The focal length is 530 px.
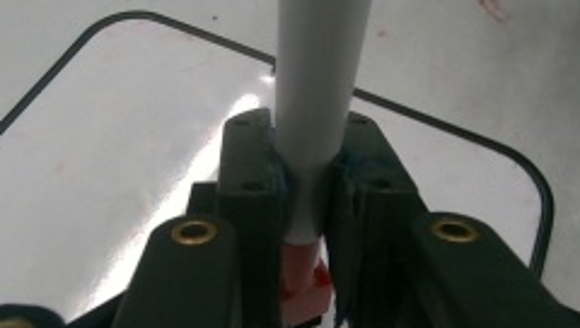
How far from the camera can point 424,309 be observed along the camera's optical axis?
73 mm

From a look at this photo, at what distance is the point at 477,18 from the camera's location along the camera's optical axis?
20.3 centimetres

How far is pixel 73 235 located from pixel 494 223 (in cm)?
11.9

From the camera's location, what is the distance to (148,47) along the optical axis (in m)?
0.183

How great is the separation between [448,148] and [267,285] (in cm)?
10.3

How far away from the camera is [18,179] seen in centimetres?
15.1

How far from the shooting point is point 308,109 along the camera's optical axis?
0.081 meters

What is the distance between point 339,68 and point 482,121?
0.114 meters

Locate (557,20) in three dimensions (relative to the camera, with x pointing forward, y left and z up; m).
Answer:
(0.204, -0.101, 0.054)

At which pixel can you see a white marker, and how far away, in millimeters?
[325,44], 72 millimeters

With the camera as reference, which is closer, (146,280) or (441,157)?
(146,280)

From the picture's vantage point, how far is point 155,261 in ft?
0.221

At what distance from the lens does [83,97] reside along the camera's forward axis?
169 millimetres

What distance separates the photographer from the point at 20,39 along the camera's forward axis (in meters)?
0.184

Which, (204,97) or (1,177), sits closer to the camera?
(1,177)

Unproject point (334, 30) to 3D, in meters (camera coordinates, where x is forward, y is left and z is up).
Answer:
(0.070, -0.006, 0.018)

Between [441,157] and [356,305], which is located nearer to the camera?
[356,305]

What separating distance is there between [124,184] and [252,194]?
8.4 centimetres
